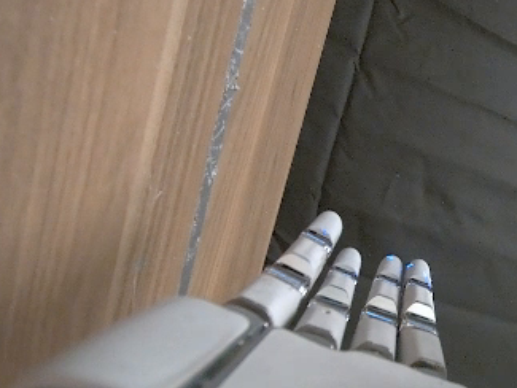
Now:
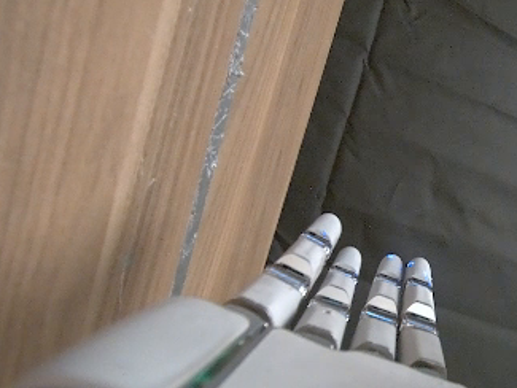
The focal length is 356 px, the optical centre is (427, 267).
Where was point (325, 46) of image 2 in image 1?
[317, 52]
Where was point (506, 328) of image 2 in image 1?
[501, 319]
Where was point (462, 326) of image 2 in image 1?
[457, 319]
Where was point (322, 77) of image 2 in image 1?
[314, 80]
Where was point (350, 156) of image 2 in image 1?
[344, 157]
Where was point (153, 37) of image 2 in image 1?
[158, 66]
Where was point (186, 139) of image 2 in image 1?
[189, 153]
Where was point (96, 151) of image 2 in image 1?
[111, 172]
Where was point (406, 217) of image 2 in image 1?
[399, 214]
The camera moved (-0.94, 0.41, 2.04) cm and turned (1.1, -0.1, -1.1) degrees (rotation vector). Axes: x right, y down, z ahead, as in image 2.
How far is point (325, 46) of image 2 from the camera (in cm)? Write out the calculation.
In image 1: (317, 52)
Lens distortion: small, but non-square pixels can throw off triangulation
Depth ~ 44.7 cm
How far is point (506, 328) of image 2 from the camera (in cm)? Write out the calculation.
In image 1: (501, 319)
Lens distortion: small
With the camera's turn undone = (501, 319) rotated by (-1.1, 0.1, 1.1) degrees = (501, 327)
Disparity in x = 501 - 506 = -5 px, too small to triangulate
Depth ~ 59.4 cm
